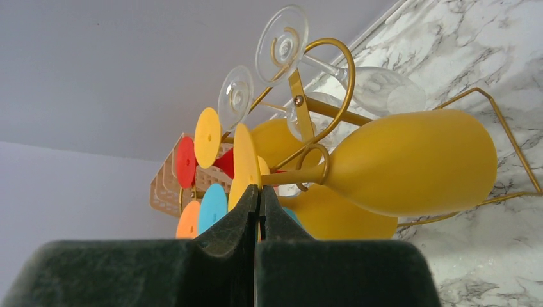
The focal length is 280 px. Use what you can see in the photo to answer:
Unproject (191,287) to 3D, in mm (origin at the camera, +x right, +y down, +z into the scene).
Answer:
(-11, 18, 37)

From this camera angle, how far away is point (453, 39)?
458 mm

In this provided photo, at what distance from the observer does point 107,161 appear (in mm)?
967

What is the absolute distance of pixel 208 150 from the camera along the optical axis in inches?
13.43

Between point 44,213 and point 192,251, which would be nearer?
point 192,251

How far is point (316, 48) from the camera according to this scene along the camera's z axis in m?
0.669

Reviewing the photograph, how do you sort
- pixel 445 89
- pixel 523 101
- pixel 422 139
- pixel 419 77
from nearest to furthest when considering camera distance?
pixel 422 139 < pixel 523 101 < pixel 445 89 < pixel 419 77

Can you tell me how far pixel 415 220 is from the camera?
45.8 centimetres

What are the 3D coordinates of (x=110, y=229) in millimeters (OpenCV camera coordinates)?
(-518, 238, 877)

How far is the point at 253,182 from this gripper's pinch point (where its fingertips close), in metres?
0.020

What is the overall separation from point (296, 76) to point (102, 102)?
2.274 feet

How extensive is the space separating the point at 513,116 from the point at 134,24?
66.2 centimetres

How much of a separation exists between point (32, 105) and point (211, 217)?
2.333 feet

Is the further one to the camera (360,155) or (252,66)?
(252,66)

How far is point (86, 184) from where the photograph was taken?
898 mm

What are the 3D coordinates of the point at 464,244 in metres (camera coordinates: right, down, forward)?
(0.275, 0.128, 0.394)

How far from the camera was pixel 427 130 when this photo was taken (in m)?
0.180

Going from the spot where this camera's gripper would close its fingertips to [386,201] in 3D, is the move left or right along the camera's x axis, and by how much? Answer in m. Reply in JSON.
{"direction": "right", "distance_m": 0.079}

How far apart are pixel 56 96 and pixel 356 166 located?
807 mm

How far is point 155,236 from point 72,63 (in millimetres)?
588

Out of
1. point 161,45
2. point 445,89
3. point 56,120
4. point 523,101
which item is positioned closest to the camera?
point 523,101

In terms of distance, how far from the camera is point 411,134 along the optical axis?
17.9 centimetres

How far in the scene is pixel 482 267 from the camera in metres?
0.373

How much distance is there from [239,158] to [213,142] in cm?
15.6

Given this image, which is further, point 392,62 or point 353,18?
point 353,18

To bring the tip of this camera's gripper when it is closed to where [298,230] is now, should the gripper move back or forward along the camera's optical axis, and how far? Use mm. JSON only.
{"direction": "back", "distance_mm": 64}

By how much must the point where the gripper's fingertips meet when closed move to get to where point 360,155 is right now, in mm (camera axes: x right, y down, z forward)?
(62, -19, 32)
